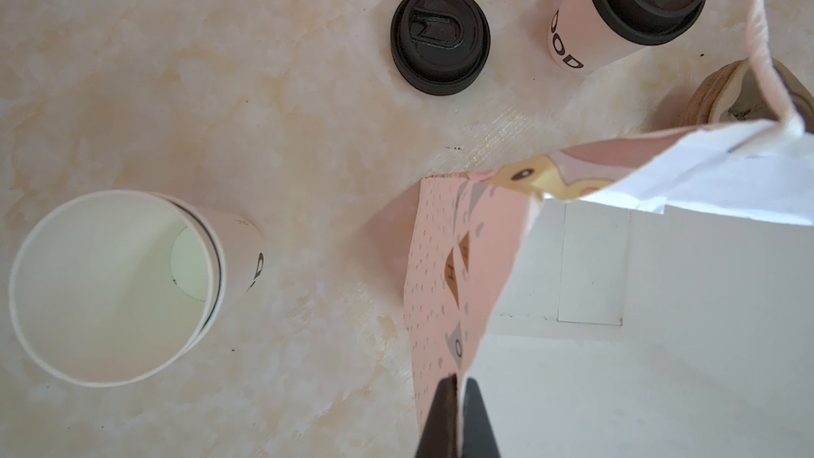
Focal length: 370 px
The horizontal and vertical correction to target the black lid @ x=440, y=31 is 1 inch to the left and 2 inches up.
To line up with the white cup @ x=131, y=265, the gripper must shift left.
The approach-axis offset between the TCP and the white cup @ x=131, y=265 is 5 inches.
The fingertips would draw even with the black lid @ x=440, y=31 after a forward move of 11 inches.
